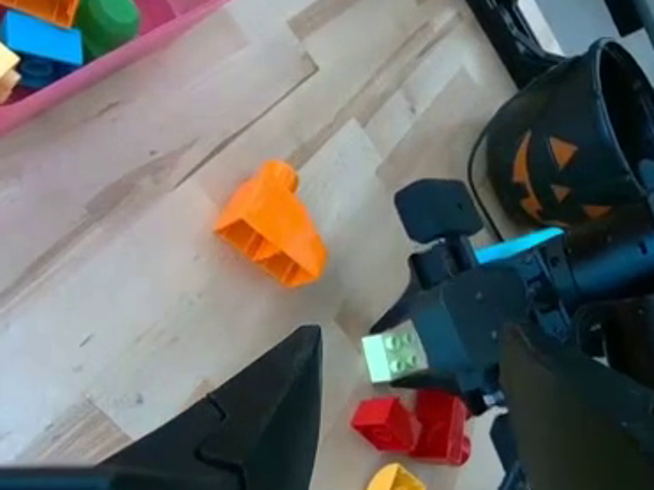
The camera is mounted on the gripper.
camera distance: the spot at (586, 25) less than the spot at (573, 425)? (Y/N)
N
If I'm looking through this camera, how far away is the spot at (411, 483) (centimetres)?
approx. 36.9 centimetres
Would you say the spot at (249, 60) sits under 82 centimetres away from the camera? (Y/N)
Y
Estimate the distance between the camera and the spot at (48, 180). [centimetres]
approx. 29.2 centimetres
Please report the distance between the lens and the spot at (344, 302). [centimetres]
approx. 40.0 centimetres
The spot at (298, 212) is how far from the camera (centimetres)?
approx. 35.1 centimetres
